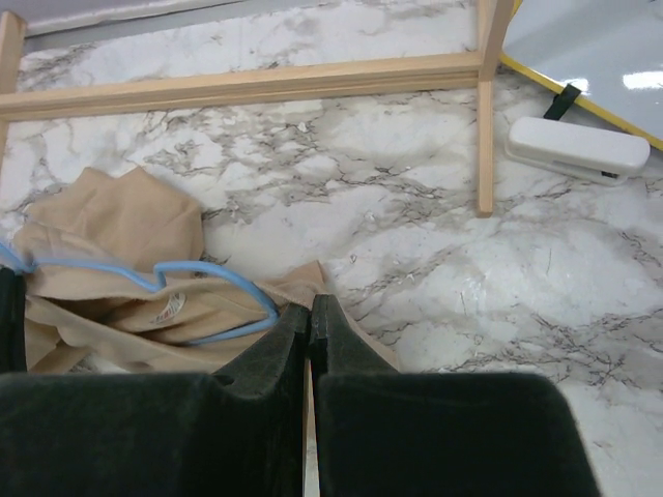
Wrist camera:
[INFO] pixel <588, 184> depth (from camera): 362 millimeters
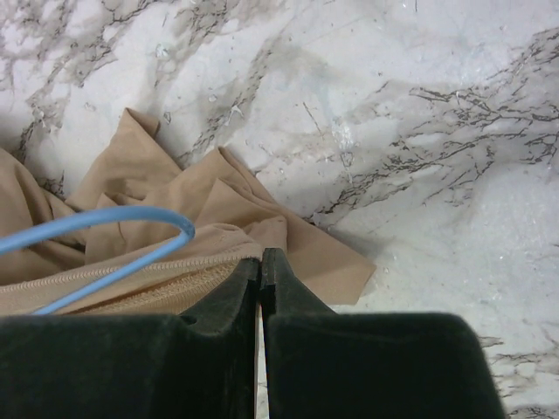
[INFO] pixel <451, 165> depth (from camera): 190 millimeters
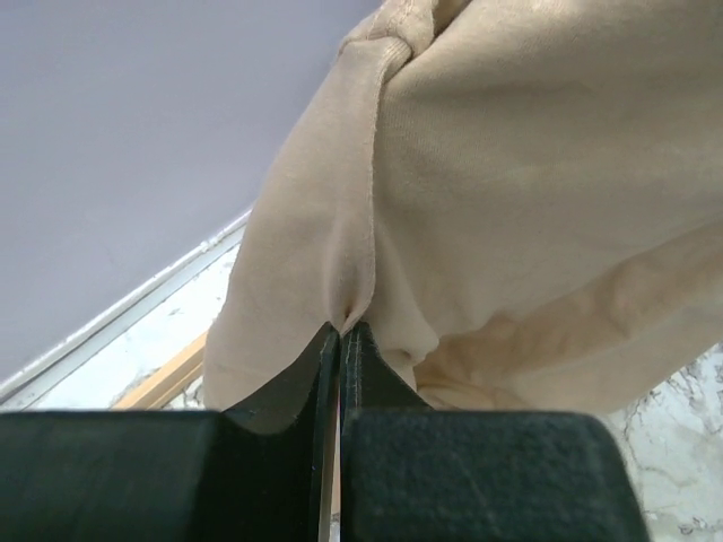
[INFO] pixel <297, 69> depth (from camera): 575 millimeters
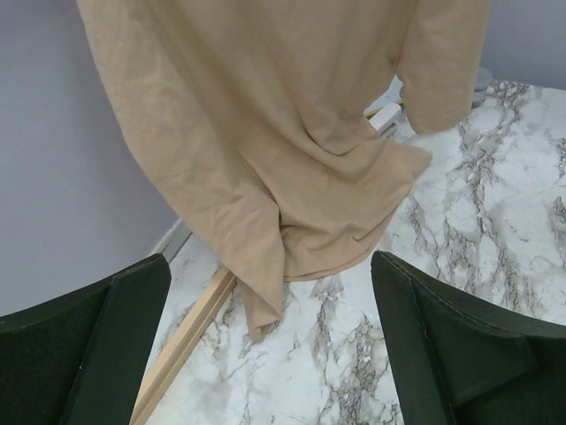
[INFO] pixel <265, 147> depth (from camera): 499 millimeters
